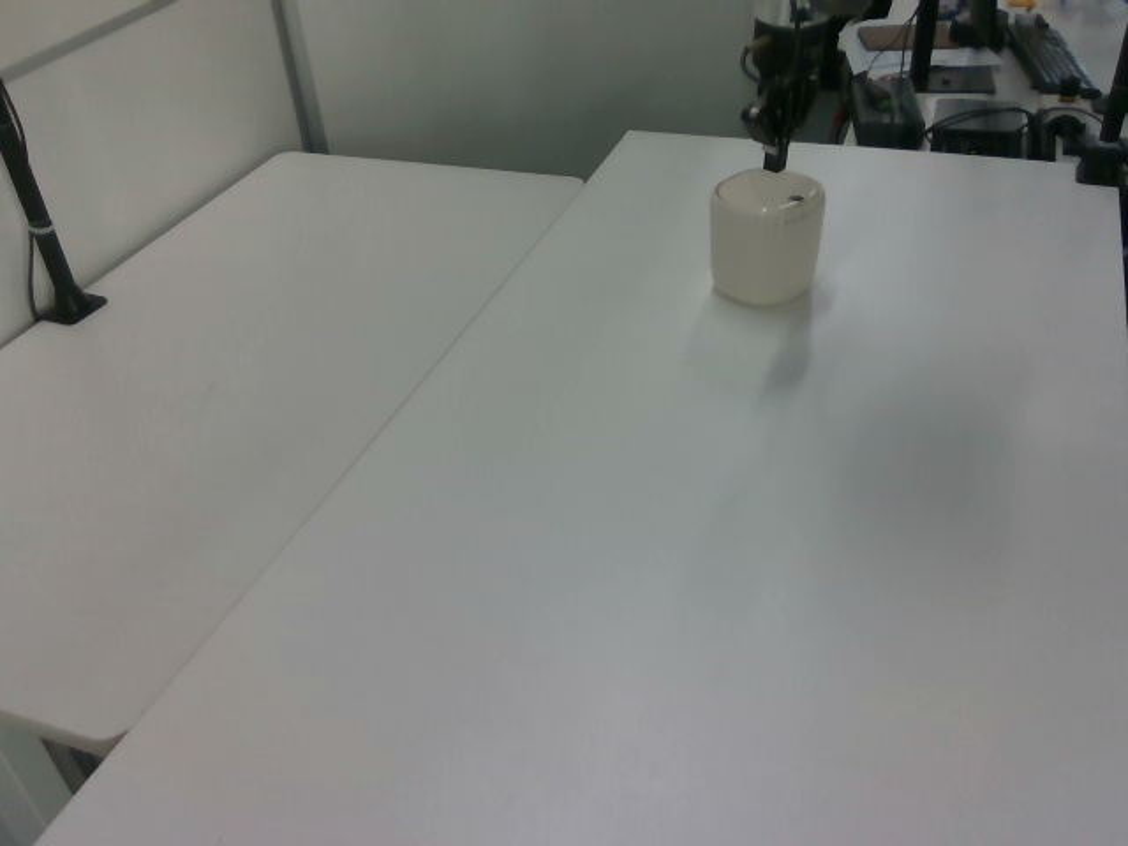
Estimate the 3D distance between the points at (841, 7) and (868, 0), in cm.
2.4
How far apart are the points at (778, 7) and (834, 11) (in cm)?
11.9
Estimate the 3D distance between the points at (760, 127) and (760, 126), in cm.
0.5
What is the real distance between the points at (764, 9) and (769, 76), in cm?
7.2
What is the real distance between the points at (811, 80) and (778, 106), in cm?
7.8
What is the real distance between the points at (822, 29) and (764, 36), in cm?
6.1
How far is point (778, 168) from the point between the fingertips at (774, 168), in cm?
1.4
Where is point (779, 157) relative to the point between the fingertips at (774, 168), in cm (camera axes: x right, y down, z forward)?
0.1, -0.7, -2.4
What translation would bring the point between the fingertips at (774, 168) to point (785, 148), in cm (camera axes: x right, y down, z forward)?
0.8, -1.7, -2.1
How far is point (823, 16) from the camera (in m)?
1.103
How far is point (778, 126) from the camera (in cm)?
120.1
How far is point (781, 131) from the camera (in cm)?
120.5
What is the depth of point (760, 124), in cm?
116.2
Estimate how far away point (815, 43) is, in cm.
112.6
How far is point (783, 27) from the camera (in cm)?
111.6
